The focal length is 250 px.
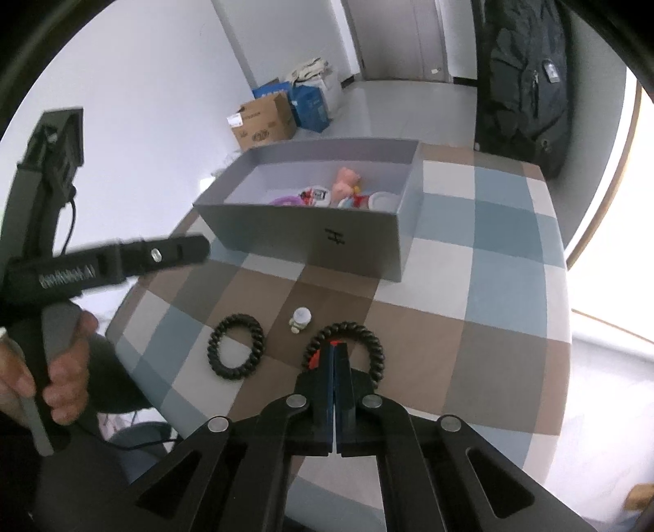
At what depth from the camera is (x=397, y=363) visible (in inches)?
5.69

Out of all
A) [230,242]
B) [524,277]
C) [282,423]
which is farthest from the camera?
[230,242]

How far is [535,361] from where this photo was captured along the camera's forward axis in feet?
0.383

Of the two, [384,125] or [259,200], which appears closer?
[259,200]

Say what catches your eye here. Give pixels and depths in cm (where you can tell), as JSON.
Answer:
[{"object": "checked tablecloth", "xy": [482, 262], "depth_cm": 16.6}, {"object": "small white figurine", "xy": [301, 319], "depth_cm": 16.7}, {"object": "grey box", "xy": [302, 233], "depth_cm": 17.1}, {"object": "black coil hair tie", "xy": [361, 338]}]

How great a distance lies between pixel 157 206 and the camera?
2.761ft

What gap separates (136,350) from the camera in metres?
0.198

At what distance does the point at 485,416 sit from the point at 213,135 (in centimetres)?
132.0

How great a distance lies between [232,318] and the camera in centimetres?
18.4

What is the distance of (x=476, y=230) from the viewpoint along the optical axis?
182 millimetres

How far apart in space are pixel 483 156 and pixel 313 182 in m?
0.207

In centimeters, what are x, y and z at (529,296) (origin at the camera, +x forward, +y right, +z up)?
(14.0, 13.9, -0.8)

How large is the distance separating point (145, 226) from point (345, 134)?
1.093m

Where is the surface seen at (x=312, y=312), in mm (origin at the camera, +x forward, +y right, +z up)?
(179, -15, -20)

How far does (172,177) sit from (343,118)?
1072mm

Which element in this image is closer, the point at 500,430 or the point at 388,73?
the point at 500,430

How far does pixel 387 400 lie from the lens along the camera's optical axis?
78 mm

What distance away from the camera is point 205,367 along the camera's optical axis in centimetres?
17.3
